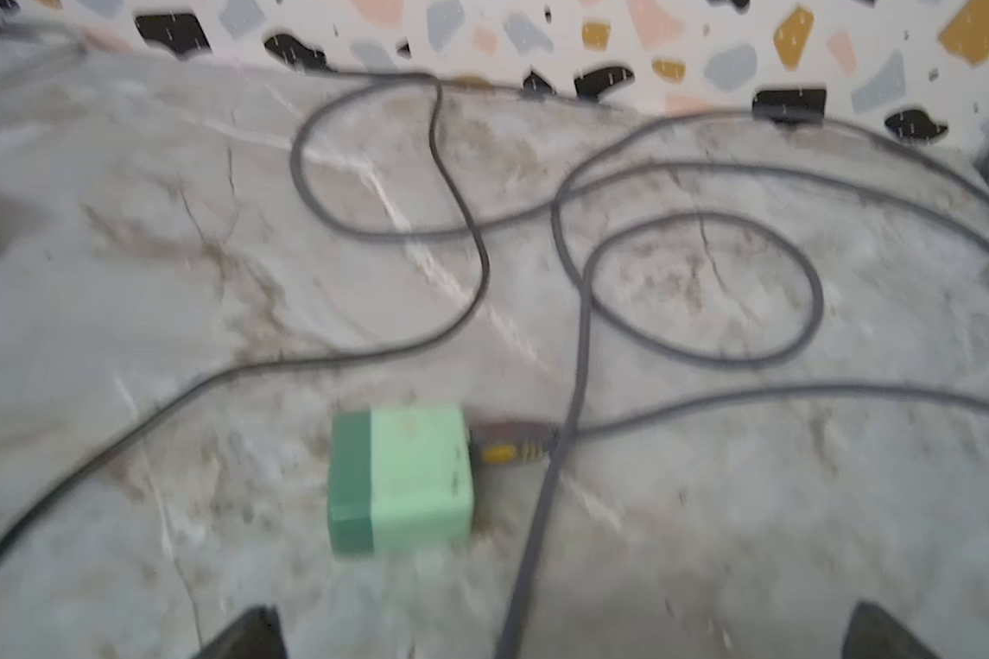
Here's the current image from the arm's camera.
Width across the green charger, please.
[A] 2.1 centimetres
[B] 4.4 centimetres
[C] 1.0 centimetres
B
